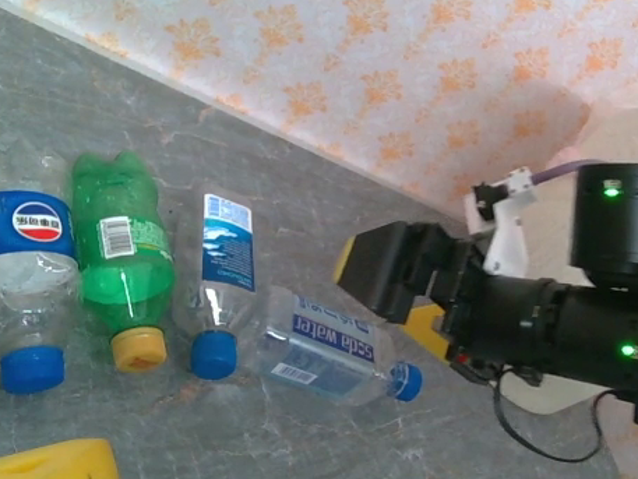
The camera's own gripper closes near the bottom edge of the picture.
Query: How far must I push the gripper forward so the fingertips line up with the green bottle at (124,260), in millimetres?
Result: 237 millimetres
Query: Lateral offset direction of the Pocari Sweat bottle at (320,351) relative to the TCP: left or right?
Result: left
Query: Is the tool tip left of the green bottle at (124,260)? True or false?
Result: false
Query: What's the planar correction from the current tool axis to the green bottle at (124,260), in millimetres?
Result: left: 161 millimetres; down: 76 millimetres
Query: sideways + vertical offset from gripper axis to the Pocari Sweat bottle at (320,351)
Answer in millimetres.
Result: left: 45 millimetres; down: 164 millimetres
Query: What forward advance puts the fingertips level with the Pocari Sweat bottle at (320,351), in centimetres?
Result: 26.7 centimetres
